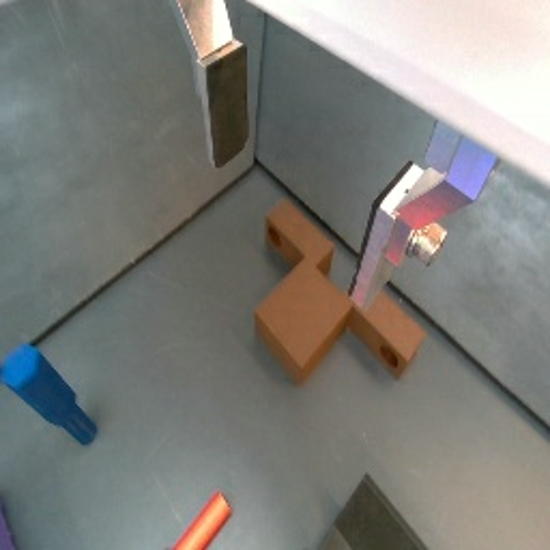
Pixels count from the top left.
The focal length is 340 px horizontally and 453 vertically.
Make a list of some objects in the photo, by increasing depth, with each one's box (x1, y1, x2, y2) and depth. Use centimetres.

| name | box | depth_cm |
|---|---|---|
| blue plastic peg | [2, 344, 97, 445] | 20.3 |
| orange cylinder | [174, 492, 232, 550] | 24.5 |
| brown block | [348, 292, 425, 378] | 29.8 |
| brown block | [256, 260, 352, 382] | 30.7 |
| brown block | [266, 202, 333, 275] | 35.3 |

